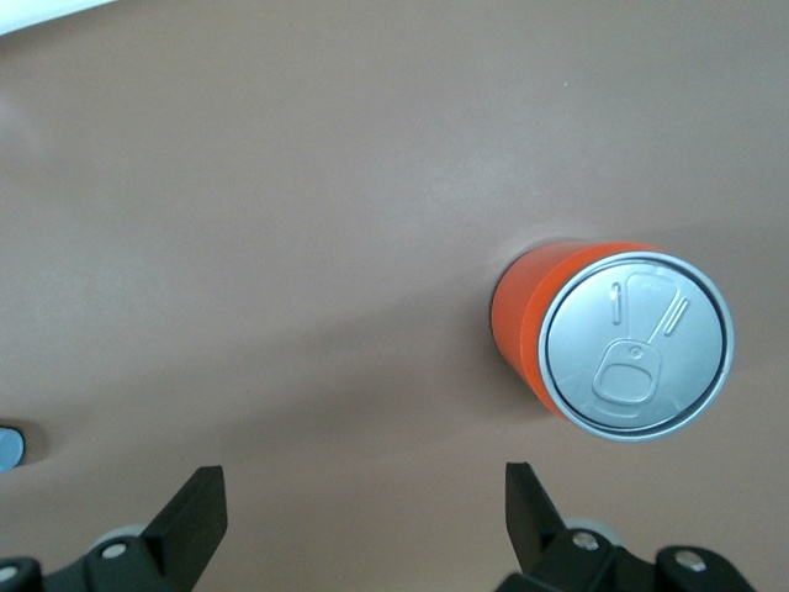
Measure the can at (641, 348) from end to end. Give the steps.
Real span ≈ 23.8 cm
Edges: (502, 279), (720, 388)
Apparent span = √((720 − 502)² + (388 − 279)²) = 244 px
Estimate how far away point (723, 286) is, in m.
0.588
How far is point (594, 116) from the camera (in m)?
0.572
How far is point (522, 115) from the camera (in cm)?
57.5
